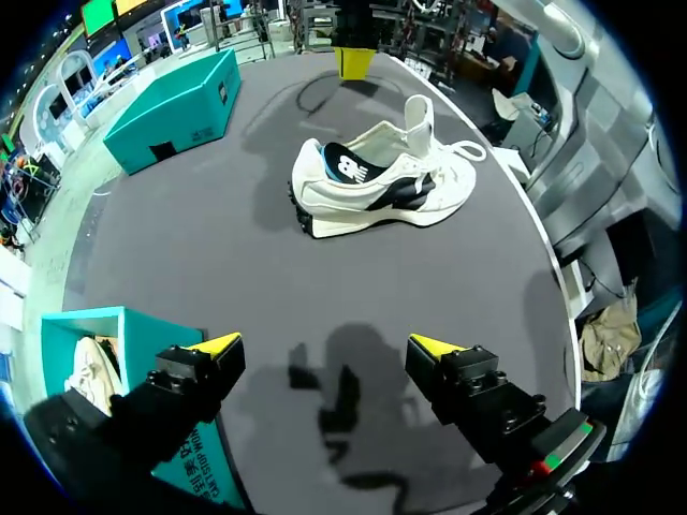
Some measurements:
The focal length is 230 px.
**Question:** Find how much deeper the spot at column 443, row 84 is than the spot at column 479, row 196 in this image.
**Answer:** 1750mm

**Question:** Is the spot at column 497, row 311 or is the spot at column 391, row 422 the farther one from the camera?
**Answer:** the spot at column 497, row 311

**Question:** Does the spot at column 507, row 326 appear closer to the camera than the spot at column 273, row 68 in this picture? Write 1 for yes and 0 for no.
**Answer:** 1

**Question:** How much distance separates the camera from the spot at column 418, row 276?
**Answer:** 287mm

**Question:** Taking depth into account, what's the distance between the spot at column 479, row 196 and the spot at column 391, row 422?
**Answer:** 391mm

